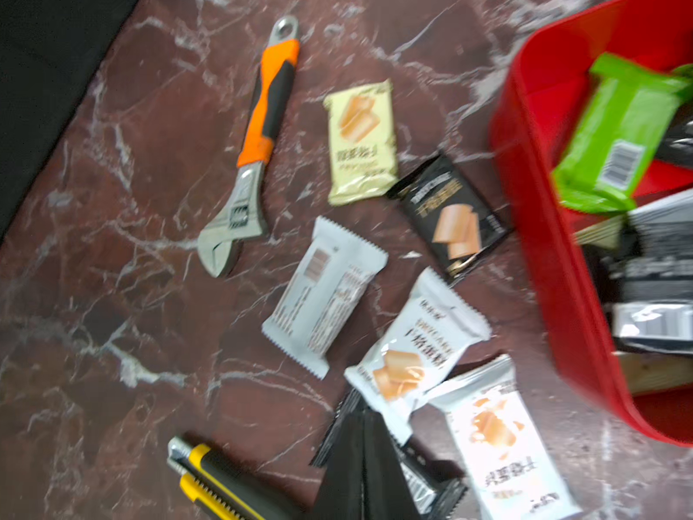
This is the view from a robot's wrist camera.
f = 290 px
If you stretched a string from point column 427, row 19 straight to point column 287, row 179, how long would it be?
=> About 15.5 centimeters
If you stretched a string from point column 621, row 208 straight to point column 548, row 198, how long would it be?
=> About 6.8 centimeters
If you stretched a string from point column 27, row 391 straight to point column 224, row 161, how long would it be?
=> About 27.4 centimeters
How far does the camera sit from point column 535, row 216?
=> About 15.0 centimeters
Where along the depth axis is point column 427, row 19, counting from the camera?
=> About 21.7 centimeters
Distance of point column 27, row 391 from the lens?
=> About 28.5 centimeters
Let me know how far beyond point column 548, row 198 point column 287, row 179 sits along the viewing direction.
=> About 10.1 centimeters
